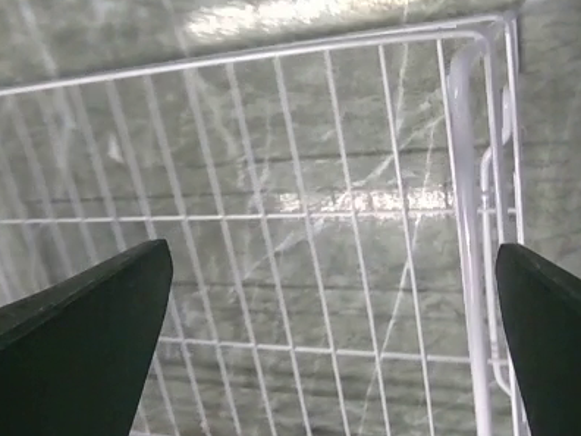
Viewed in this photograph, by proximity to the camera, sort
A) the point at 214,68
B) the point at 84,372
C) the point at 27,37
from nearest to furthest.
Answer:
the point at 84,372 < the point at 214,68 < the point at 27,37

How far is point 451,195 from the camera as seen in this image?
311 mm

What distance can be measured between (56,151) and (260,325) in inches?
7.51

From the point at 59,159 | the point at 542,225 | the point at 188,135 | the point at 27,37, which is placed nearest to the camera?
the point at 542,225

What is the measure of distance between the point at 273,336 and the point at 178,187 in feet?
0.40

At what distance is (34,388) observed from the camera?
0.308 ft

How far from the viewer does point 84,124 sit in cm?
40.6

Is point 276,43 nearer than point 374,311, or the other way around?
point 276,43

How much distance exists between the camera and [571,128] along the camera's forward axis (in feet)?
0.89

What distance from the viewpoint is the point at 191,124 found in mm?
368

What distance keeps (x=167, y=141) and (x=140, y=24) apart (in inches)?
2.92

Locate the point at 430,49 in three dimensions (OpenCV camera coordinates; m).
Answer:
(0.072, -0.086, 0.285)

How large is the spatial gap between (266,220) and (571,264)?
0.601ft

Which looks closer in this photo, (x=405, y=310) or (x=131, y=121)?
(x=405, y=310)

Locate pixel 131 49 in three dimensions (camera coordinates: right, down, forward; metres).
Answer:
(-0.099, -0.106, 0.365)

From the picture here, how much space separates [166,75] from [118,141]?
6.5 cm

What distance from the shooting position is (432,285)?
33.9cm

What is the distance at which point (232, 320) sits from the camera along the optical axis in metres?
0.42

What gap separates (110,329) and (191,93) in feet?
0.85

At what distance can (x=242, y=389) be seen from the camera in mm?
442

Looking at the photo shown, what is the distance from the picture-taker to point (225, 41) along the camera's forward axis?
33.5 centimetres

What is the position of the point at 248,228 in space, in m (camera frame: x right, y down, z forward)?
(-0.026, 0.006, 0.381)

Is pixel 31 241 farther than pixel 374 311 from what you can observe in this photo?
Yes
